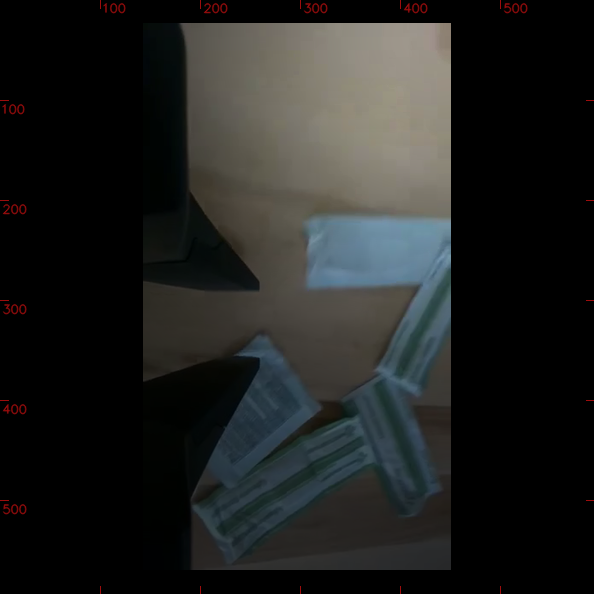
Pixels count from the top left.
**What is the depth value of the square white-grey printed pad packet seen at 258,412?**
131 mm.

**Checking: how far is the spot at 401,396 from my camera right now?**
152 mm.

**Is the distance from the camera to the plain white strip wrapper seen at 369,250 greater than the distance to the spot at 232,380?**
Yes.

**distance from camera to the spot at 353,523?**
155 mm.

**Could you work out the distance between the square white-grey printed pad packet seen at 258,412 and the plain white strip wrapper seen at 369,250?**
95 mm.

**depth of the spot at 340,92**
124 mm.

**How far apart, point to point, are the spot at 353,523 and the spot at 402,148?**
203 mm.

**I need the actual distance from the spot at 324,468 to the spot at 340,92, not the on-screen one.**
183 mm.

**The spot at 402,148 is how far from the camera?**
135 mm.

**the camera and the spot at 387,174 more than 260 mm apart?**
No.

